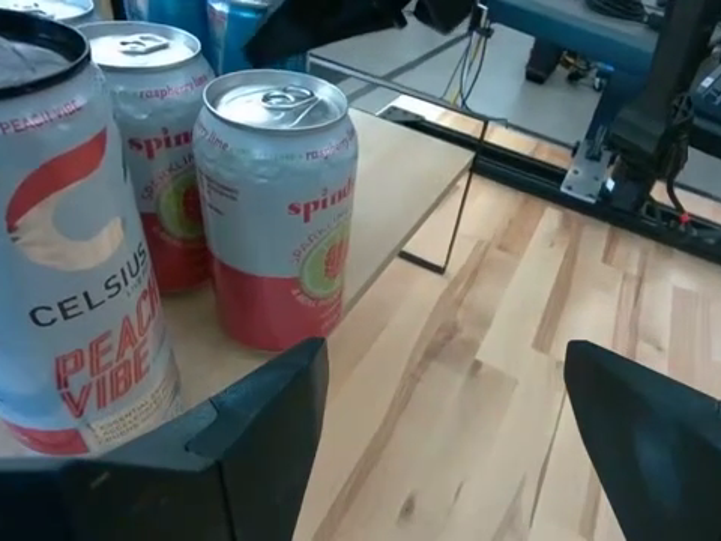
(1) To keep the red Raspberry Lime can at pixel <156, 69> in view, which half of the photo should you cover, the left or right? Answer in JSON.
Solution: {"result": "right"}
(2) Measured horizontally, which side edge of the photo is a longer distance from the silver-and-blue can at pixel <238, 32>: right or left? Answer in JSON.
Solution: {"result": "right"}
